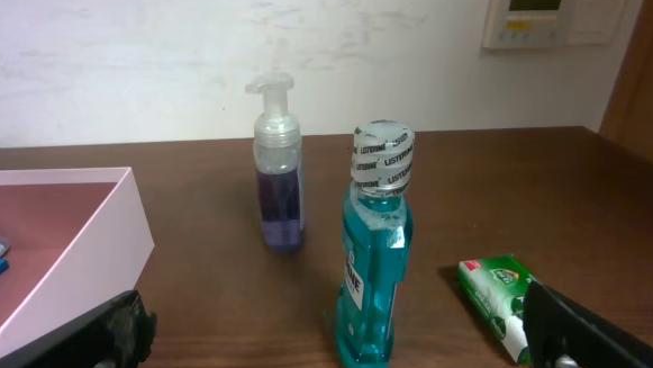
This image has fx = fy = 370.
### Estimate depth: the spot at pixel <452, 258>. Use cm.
36.4

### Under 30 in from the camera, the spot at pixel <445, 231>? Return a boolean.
true

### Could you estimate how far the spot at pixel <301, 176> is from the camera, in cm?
35.4

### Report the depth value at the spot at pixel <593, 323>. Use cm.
7.3

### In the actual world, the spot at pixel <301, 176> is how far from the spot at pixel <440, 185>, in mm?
220

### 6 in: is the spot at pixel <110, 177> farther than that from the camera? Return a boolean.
true

